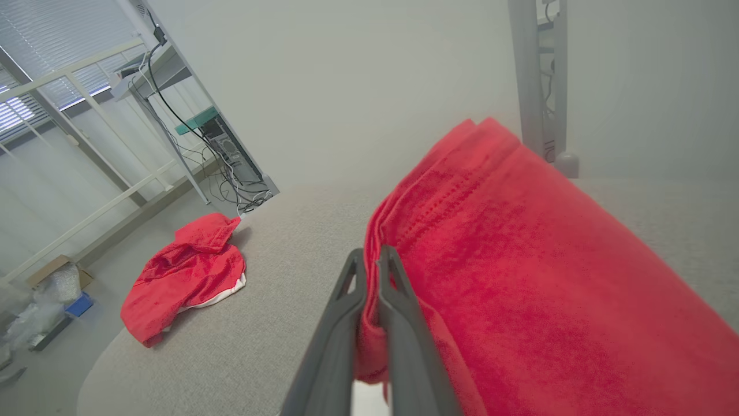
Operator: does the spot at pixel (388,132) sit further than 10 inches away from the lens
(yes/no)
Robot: Yes
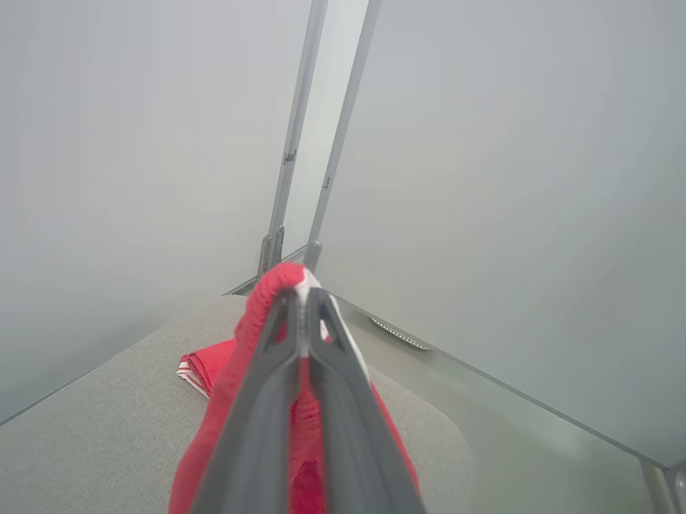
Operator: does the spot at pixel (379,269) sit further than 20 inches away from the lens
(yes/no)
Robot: Yes
